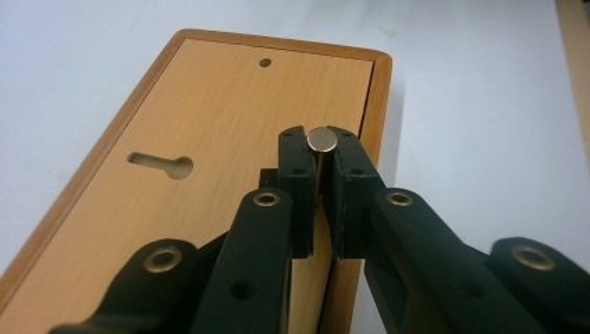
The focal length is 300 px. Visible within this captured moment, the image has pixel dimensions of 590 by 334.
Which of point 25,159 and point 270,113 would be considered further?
point 25,159

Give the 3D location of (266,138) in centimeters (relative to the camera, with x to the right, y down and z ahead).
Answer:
(-1.2, -1.2, 12.1)

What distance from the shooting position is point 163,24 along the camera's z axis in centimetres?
21.8

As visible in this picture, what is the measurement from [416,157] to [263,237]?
0.353 feet

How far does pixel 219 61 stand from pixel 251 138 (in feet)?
0.185

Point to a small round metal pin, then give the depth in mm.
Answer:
(322, 141), 93 mm

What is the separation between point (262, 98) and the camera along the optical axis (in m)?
0.134

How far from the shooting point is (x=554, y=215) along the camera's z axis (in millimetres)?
126

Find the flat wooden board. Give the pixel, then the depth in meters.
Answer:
(209, 139), 0.125 meters

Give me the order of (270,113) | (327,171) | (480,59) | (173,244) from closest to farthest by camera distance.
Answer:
1. (173,244)
2. (327,171)
3. (270,113)
4. (480,59)

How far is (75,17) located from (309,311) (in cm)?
27.4

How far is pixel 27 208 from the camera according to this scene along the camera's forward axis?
146 millimetres

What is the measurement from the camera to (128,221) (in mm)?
111

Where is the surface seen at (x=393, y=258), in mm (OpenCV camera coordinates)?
(21, 19, 64)

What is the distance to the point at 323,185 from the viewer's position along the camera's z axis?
9.9cm

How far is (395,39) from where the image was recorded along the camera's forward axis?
0.626ft

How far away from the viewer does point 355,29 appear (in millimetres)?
198

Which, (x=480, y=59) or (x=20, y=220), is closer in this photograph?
(x=20, y=220)

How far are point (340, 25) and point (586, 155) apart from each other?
15.1 cm
